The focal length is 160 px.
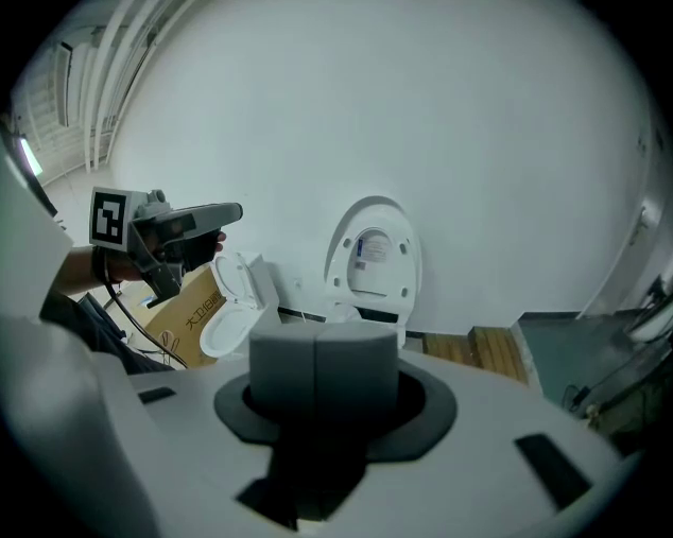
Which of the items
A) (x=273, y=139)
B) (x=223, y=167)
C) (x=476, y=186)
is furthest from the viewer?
(x=223, y=167)

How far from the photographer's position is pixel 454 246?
643 mm

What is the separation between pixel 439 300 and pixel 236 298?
1.307m

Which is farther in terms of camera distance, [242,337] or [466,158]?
[242,337]

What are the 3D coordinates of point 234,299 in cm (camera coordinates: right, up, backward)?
(-71.8, -21.8, -100.2)

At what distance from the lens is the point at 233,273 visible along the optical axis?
852 mm

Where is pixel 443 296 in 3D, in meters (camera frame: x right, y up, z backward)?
(0.611, -0.160, -0.814)

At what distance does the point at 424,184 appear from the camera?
541 millimetres

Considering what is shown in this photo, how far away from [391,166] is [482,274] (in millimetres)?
714

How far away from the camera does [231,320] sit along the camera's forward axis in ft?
3.230

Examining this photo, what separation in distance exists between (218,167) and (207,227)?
95.0cm

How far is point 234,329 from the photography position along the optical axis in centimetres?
94.1

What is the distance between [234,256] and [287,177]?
1.635ft

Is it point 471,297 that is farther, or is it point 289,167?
point 471,297

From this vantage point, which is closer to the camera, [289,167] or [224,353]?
[289,167]

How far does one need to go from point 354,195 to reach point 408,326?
0.913 meters

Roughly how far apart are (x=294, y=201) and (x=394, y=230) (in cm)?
48.8

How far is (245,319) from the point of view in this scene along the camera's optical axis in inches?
38.16

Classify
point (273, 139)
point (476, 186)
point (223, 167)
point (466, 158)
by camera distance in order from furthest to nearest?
point (223, 167) > point (273, 139) > point (476, 186) > point (466, 158)

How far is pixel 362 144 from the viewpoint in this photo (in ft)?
1.698

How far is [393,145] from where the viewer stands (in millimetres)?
490

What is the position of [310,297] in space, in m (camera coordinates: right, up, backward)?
(-0.185, -0.204, -1.117)

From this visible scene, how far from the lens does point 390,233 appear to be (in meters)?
0.594
